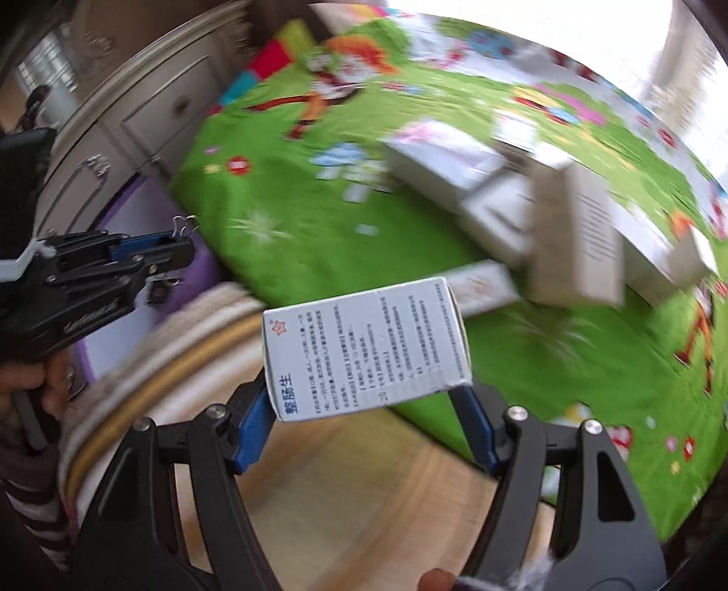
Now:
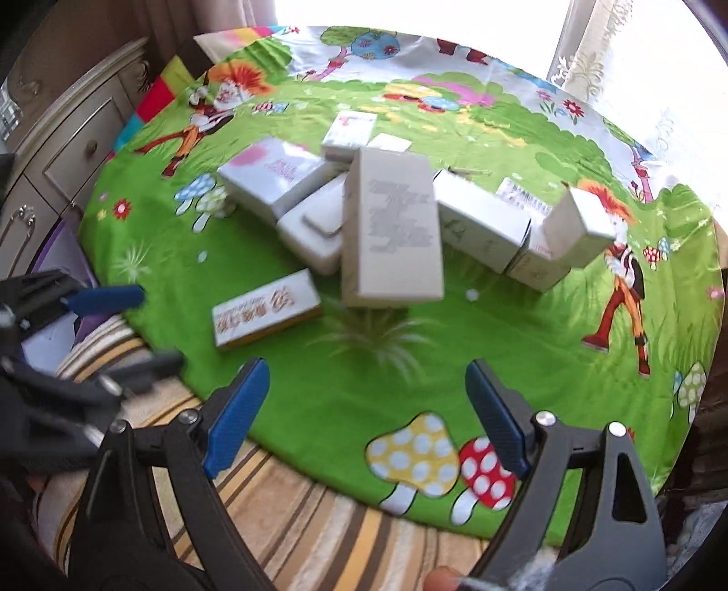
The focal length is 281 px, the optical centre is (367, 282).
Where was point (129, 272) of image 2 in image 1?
[258, 235]
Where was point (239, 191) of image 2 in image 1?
[417, 169]
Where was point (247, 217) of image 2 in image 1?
[416, 196]
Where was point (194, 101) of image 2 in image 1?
[314, 68]
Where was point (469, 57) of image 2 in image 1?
[578, 71]
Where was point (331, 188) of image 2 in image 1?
[503, 184]
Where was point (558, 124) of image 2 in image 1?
[656, 152]
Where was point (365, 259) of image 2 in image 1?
[582, 262]
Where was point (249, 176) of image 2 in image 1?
[429, 155]
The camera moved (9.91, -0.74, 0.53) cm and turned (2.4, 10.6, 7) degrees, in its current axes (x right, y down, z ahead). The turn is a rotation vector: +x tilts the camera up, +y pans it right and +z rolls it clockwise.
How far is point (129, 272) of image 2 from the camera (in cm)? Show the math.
Same point in image 1: (258, 235)
Lens distortion: too large to triangulate
Depth ≈ 21.2 cm
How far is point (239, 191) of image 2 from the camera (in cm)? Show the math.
Same point in image 1: (417, 169)
Lens distortion: too large to triangulate
Depth ≈ 22.0 cm
